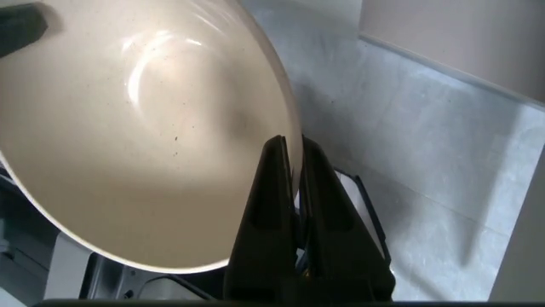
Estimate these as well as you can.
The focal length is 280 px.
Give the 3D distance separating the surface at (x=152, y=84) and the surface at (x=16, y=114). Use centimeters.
7.3 centimeters

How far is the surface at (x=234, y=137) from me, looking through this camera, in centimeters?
16.9 centimeters

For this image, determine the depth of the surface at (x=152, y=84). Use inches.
7.0 inches

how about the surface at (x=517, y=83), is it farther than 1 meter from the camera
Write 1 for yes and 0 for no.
0

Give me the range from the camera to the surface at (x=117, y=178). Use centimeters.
17.6 centimeters

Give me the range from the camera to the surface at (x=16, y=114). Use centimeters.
15.2 centimeters

